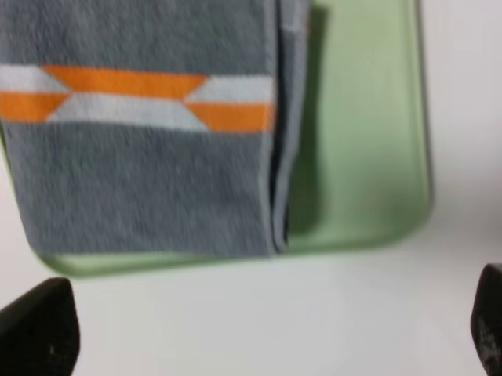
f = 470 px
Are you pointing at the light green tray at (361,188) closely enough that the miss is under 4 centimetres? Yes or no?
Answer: No.
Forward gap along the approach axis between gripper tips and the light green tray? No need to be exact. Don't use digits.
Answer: Sixteen centimetres.
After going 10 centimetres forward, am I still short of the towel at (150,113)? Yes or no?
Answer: Yes.
